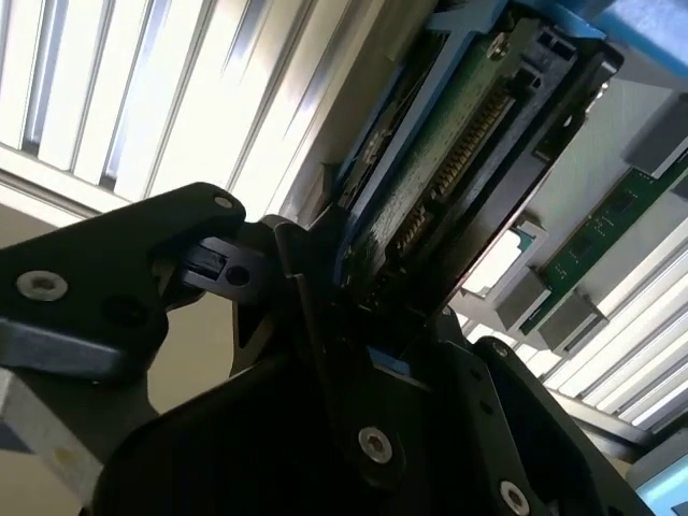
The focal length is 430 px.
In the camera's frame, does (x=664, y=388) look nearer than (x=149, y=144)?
No

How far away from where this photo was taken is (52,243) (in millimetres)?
74

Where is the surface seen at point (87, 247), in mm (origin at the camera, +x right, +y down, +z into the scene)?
(-47, -1, 77)

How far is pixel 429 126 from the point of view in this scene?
101 mm

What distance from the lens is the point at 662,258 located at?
0.844ft

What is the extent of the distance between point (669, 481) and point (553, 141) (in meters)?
0.37

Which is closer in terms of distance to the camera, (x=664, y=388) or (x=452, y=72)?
(x=452, y=72)

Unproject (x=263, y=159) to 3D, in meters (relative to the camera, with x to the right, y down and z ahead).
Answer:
(-0.042, -0.052, 0.229)

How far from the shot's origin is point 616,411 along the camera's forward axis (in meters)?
0.33

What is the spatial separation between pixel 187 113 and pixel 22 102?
0.09 m

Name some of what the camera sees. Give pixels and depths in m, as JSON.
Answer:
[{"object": "disk", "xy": [452, 161], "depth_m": 0.086}]

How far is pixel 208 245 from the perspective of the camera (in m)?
0.11

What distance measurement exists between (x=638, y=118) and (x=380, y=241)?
187 mm

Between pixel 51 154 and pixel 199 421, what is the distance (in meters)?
0.23

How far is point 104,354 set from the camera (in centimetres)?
6.3

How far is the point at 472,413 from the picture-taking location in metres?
0.08

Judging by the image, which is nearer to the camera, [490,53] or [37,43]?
[490,53]

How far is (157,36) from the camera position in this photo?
0.20m
